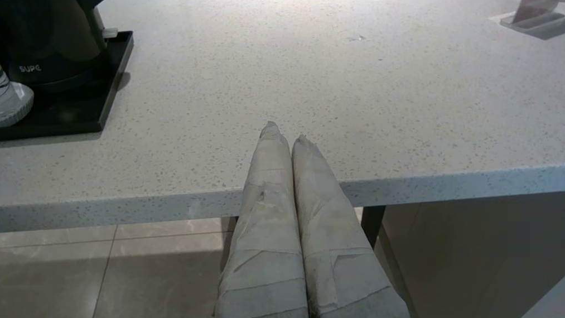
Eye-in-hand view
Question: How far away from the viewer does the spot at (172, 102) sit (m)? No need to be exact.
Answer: 0.42 meters

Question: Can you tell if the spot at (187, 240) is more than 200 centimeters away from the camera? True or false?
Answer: False

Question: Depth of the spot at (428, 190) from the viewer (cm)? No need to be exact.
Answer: 34 centimeters

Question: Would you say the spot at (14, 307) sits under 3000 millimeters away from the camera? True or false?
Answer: True

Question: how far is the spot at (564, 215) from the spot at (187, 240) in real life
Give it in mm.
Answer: 1132 millimeters

